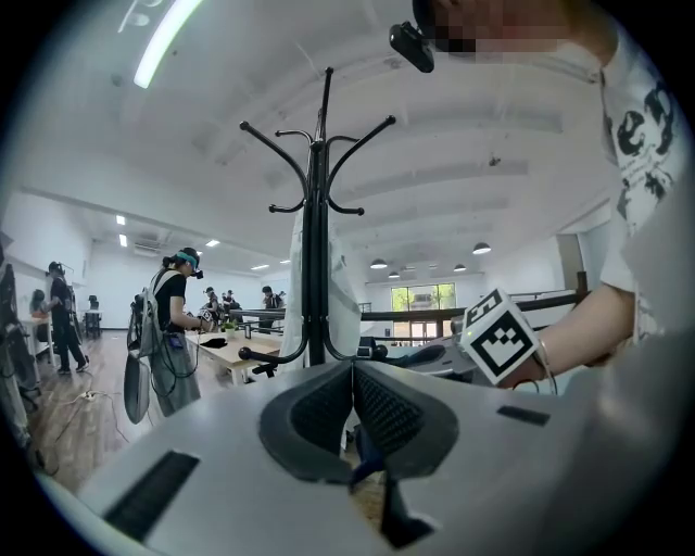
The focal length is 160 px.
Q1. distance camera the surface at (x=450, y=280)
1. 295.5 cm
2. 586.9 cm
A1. 2

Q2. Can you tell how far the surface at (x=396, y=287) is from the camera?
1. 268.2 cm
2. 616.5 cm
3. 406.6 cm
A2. 2

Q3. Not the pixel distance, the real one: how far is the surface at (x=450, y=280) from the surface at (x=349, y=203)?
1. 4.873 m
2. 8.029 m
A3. 1

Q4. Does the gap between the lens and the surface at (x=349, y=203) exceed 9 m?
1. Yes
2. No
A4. 2

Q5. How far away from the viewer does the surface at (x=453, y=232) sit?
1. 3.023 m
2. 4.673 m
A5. 2

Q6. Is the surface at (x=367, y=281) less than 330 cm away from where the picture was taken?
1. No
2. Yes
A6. 1

